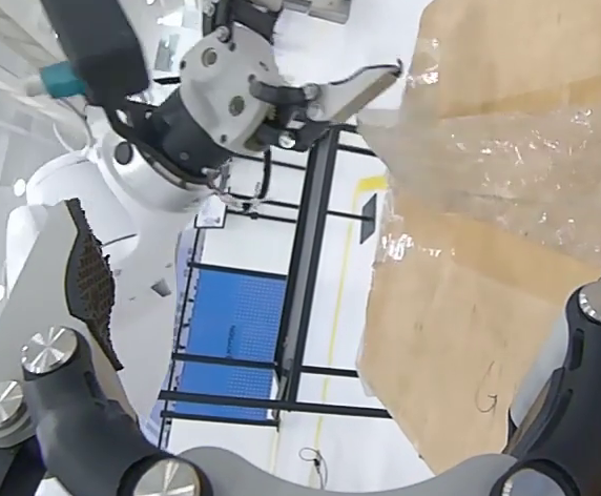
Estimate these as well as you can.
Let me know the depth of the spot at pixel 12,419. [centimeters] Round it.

8 centimeters

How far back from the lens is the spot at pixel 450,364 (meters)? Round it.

0.22 meters

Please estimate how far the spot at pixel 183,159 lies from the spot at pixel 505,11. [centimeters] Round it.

22 centimeters

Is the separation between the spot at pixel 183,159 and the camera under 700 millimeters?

Yes

